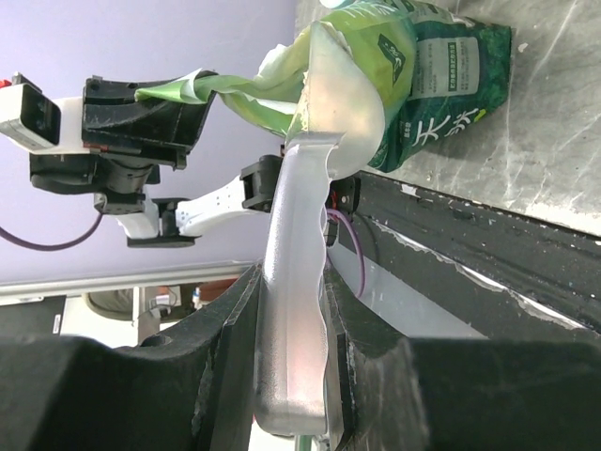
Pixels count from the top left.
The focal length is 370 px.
Question: Note to self: check how much farther the spot at pixel 182,294 is from the camera than the spot at pixel 503,268.
[a] 1.313 m
[b] 0.679 m
Answer: b

Question: Say the depth of the spot at pixel 439,406.
[a] 0.016 m
[b] 0.030 m
[c] 0.056 m
[d] 0.009 m
Answer: b

Question: depth check: the spot at pixel 78,128 vs the spot at pixel 178,257, which is farther
[a] the spot at pixel 178,257
[b] the spot at pixel 78,128
Answer: a

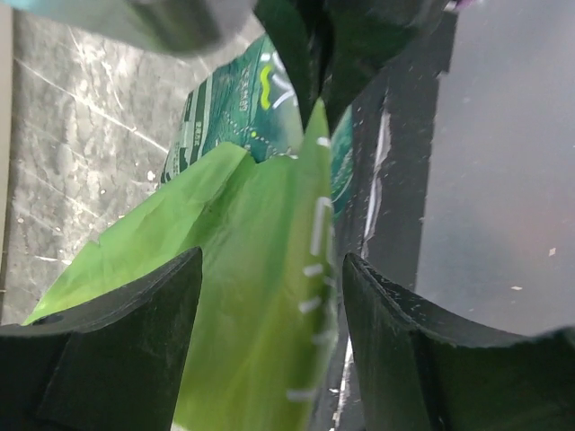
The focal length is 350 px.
Question: Note to self: check how much farther the spot at pixel 562,261 is from the camera than the spot at pixel 267,219.
[a] 0.334 m
[b] 1.055 m
[c] 0.594 m
[d] 0.188 m
Answer: d

Question: Say the depth of the spot at pixel 540,305.
[a] 1.086 m
[b] 0.339 m
[c] 0.607 m
[d] 1.944 m
Answer: b

Question: depth check: the spot at pixel 552,167 vs the spot at pixel 147,233, which is farther
[a] the spot at pixel 552,167
[b] the spot at pixel 147,233
Answer: a

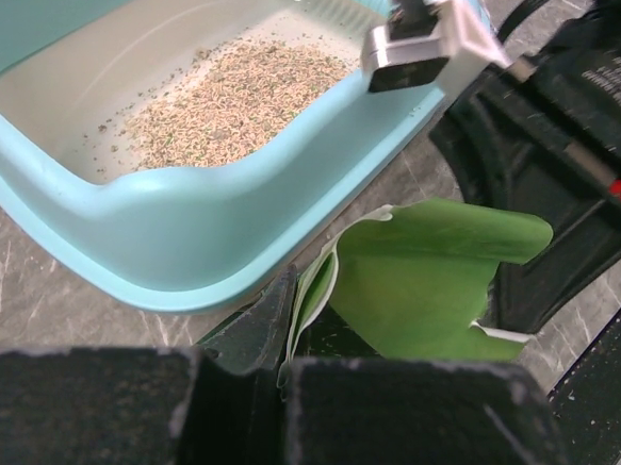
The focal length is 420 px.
Question: Note to self: check how much farther the spot at pixel 62,100 is from the camera than the spot at pixel 230,264.
[a] 0.064 m
[b] 0.097 m
[c] 0.223 m
[d] 0.147 m
Answer: d

Question: Say the depth of the spot at pixel 387,341.
[a] 0.104 m
[b] 0.044 m
[c] 0.068 m
[d] 0.161 m
Answer: d

Question: depth check: the spot at pixel 615,130 vs the spot at pixel 430,165, which is farther
[a] the spot at pixel 430,165
[b] the spot at pixel 615,130
Answer: a

